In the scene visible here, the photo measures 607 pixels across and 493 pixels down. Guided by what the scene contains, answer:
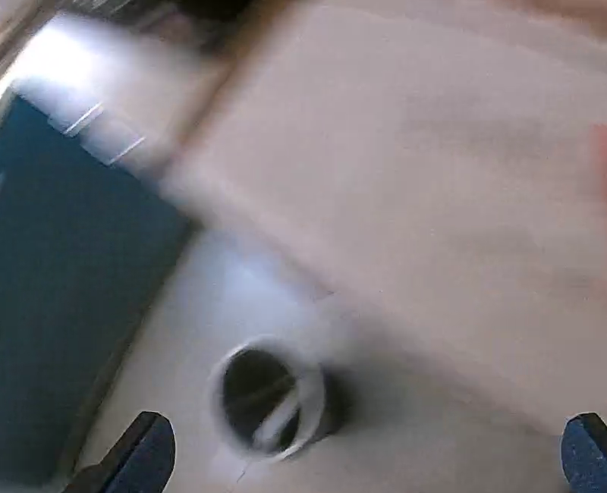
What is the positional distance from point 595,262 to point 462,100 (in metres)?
0.142

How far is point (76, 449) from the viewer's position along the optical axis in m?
1.372

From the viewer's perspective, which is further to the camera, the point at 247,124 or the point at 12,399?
the point at 12,399

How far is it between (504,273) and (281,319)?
3.243 feet

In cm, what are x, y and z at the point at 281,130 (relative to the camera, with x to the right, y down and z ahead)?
(-1.9, -9.2, 36.5)

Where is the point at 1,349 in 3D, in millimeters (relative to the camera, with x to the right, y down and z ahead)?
(-805, 247, 1027)

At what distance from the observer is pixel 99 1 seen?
2.118ft

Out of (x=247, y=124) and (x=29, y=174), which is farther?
(x=29, y=174)

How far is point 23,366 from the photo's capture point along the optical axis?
1104 millimetres

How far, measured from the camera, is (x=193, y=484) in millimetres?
1203

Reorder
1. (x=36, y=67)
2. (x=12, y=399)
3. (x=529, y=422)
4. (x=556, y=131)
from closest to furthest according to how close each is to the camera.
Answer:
(x=529, y=422) → (x=556, y=131) → (x=36, y=67) → (x=12, y=399)

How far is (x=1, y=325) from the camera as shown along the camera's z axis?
39.69 inches

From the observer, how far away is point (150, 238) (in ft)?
4.288

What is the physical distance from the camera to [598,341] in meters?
0.212

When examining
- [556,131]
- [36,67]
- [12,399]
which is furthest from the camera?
[12,399]

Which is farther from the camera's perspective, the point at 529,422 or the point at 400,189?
the point at 400,189

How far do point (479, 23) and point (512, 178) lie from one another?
0.138 m

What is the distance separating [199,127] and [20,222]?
31.19 inches

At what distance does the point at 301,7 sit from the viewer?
405 millimetres

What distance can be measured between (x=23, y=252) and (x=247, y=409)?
657 millimetres

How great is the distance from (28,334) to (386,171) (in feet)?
3.764

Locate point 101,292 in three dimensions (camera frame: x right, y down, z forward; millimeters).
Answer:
(-578, 120, 1242)

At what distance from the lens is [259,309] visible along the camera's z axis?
4.102 feet
